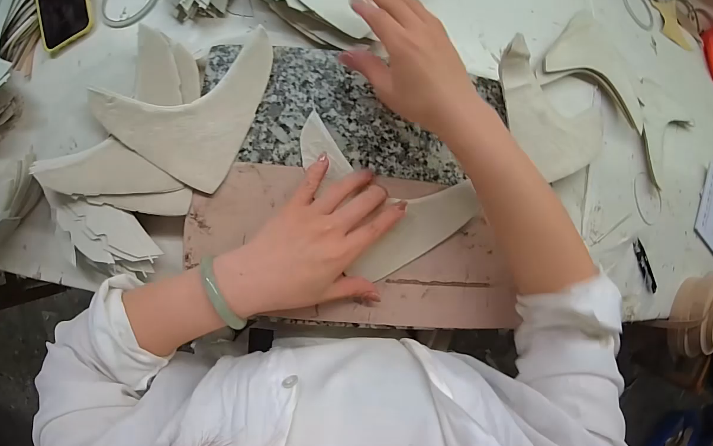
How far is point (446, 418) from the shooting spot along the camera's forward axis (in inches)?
8.44

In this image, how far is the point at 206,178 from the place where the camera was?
1.068ft

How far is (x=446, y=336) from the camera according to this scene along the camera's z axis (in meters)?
0.498

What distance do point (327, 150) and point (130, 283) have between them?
224 mm

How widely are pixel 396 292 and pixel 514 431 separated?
187 millimetres

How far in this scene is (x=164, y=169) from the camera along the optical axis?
0.312 meters

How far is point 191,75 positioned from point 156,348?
256 millimetres

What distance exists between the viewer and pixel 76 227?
0.964ft

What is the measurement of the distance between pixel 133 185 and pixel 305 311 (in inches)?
8.31

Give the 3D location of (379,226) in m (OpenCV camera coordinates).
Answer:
(0.020, 0.003, 0.324)

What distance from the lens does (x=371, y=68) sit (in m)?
0.293

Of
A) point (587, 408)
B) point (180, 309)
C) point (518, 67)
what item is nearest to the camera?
point (587, 408)

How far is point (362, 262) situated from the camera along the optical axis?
0.355 meters

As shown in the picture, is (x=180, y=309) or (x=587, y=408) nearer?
(x=587, y=408)

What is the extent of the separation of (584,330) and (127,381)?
368 mm

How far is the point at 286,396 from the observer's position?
0.224 m

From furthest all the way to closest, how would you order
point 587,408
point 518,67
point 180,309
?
1. point 518,67
2. point 180,309
3. point 587,408

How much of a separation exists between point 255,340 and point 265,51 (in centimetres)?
29.4

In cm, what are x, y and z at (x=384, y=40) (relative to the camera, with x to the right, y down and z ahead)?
(2.3, -14.4, 26.3)

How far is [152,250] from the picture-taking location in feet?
1.057

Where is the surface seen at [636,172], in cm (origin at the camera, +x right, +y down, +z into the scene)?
(43.2, -8.0, 43.8)

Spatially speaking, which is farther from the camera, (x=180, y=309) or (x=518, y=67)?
(x=518, y=67)
